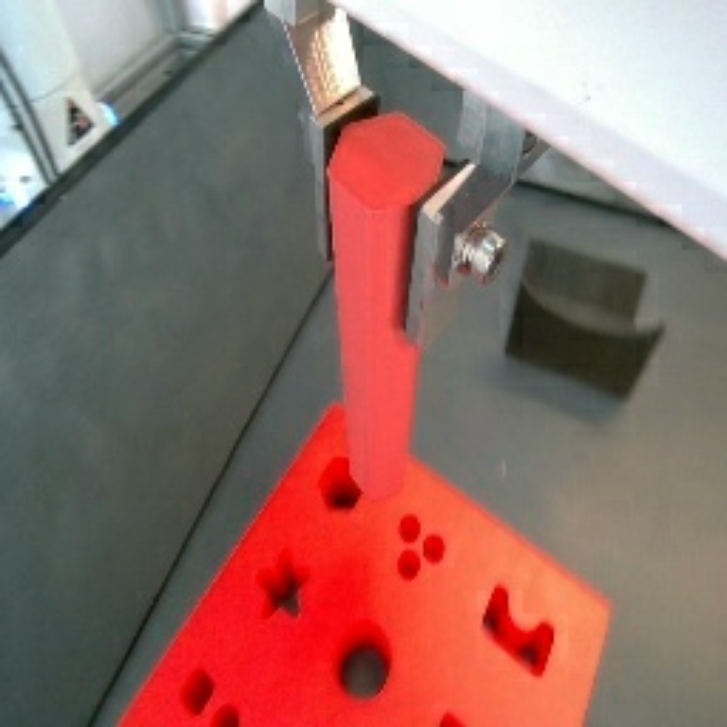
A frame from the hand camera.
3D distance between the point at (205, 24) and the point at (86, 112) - 21 inches
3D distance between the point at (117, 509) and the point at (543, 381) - 15 inches
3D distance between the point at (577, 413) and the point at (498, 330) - 4 inches
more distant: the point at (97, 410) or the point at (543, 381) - The point at (543, 381)
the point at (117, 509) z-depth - 13 inches
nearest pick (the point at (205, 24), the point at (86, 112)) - The point at (86, 112)
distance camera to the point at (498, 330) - 19 inches
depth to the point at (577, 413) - 17 inches
